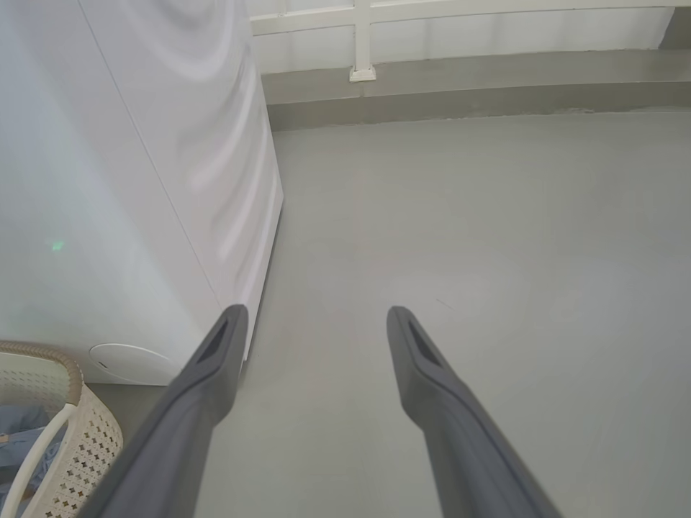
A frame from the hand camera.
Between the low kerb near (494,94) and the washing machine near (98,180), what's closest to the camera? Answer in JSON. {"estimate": "washing machine"}
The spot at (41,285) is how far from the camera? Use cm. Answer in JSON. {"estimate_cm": 28.7}
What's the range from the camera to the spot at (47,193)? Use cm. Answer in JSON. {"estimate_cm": 21.9}
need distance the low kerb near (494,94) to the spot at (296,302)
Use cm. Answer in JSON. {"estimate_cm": 75.3}
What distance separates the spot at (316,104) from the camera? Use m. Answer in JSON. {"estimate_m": 0.967}
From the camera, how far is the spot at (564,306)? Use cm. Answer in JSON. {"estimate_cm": 54.0}
